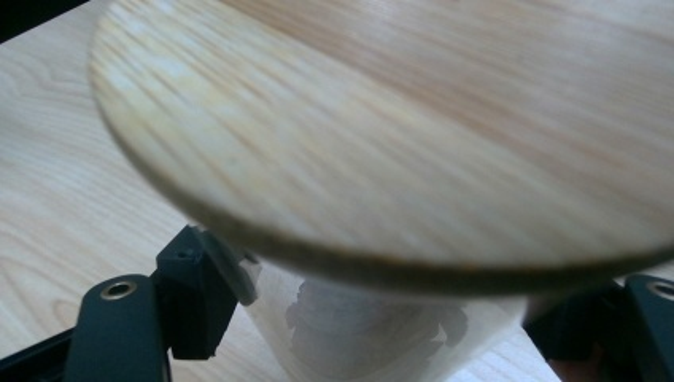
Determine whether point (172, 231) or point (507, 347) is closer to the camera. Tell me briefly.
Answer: Closer: point (507, 347)
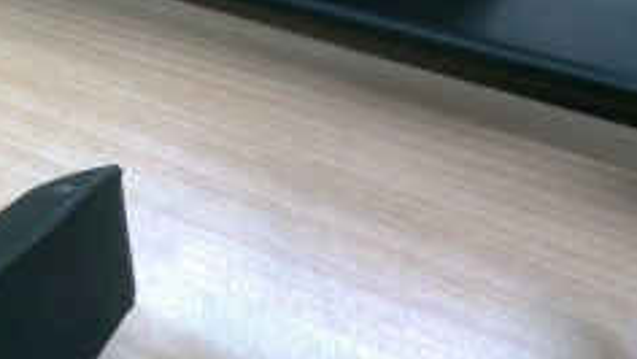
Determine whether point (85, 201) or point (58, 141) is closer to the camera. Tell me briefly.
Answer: Closer: point (85, 201)
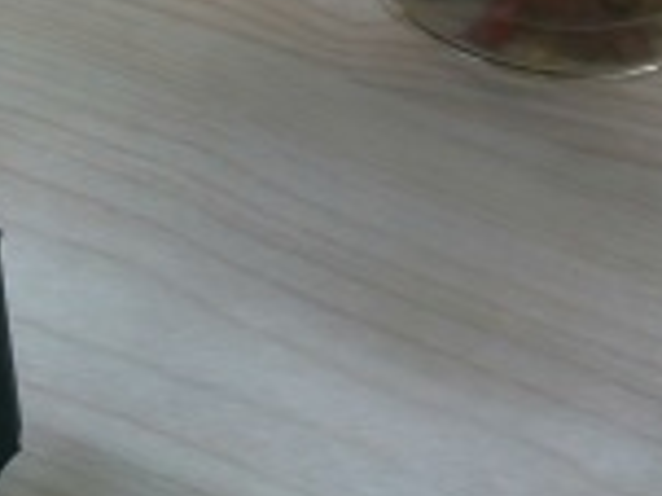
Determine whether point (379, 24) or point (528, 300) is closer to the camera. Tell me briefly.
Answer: Closer: point (528, 300)
